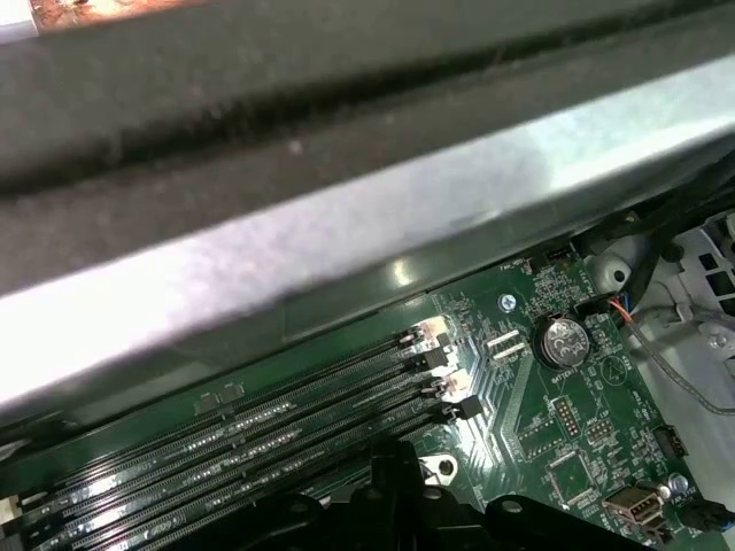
Operator: Is the spot at pixel <386, 483> nearer the camera than the spot at pixel <159, 488>, or is it the reverse?
[1] the spot at pixel <159, 488> [2] the spot at pixel <386, 483>
Robot: [2]
Operator: Which of the two, the spot at pixel <77, 443> or the spot at pixel <688, 200>, is further from the camera?
[1] the spot at pixel <688, 200> [2] the spot at pixel <77, 443>
Robot: [1]
Operator: Which of these is closer to the viewer: the spot at pixel <597, 99> or the spot at pixel <566, 334>?
[1] the spot at pixel <566, 334> [2] the spot at pixel <597, 99>
Robot: [2]
